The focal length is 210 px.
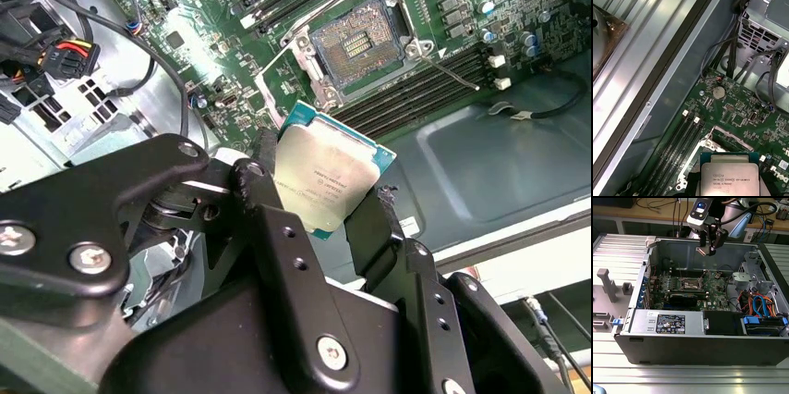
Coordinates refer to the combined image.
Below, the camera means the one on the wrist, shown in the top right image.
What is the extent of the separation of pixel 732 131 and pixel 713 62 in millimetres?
120

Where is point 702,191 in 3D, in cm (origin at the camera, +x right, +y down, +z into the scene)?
(0.8, 6.7, 14.6)

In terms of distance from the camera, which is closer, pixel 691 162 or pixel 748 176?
pixel 748 176

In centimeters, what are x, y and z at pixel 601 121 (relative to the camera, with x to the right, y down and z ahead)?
(-15.6, 4.1, 38.2)

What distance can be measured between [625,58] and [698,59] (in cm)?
16.6

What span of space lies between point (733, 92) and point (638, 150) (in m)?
0.165

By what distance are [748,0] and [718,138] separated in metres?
0.202

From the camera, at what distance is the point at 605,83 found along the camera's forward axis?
1.267 feet

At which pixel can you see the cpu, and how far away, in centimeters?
(729, 184), 14.4 centimeters

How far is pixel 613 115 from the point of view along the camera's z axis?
0.379 m

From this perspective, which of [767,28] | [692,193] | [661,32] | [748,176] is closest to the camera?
[692,193]

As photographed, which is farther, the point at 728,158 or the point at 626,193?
the point at 626,193

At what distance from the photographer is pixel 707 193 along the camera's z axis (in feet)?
0.476

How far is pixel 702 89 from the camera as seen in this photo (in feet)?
1.088

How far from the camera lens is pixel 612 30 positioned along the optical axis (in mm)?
381

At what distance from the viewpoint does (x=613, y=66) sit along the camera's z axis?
0.386m

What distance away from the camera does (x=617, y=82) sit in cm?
38.3

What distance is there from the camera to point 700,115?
329 millimetres
